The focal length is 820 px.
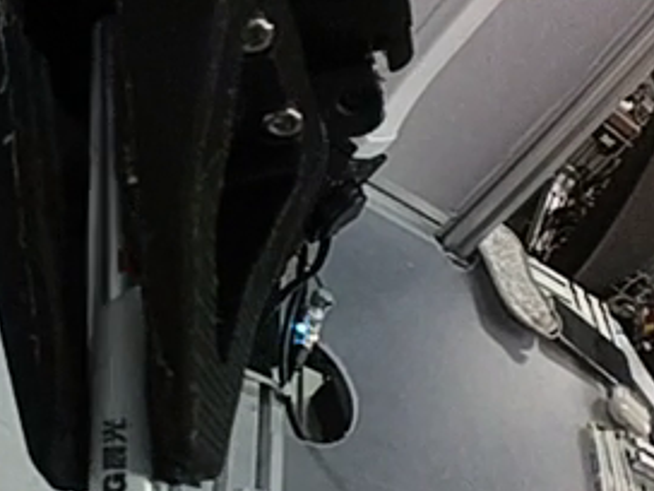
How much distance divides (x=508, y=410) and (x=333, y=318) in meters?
0.21

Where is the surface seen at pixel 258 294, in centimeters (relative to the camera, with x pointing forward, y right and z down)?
(13.2, -1.1, 0.8)

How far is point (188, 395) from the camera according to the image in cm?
9.8

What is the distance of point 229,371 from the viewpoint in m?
0.12

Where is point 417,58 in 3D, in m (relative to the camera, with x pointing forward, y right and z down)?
(0.484, 0.056, -0.110)

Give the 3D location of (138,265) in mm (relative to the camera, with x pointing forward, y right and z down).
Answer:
(107, -25, 3)

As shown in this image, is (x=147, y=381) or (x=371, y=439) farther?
(x=371, y=439)

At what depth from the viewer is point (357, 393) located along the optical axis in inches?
24.63

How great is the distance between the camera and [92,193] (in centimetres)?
11.6

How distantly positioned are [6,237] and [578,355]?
2.860 ft

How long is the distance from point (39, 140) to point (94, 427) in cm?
4.4

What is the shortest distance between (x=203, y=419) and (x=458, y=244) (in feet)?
2.56

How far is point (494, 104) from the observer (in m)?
0.79

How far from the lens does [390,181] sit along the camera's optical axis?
83.6cm

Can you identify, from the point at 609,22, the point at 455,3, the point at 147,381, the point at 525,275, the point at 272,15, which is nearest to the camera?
the point at 147,381

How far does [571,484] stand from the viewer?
2.417 feet

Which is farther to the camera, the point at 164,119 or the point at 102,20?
the point at 102,20

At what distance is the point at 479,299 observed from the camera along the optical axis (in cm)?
84.6

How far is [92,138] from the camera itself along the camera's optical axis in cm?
12.2

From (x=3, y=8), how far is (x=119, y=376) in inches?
2.33

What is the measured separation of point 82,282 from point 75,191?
16 mm

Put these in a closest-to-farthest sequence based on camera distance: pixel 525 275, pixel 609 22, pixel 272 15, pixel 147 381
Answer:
pixel 147 381 < pixel 272 15 < pixel 609 22 < pixel 525 275

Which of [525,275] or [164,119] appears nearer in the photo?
[164,119]
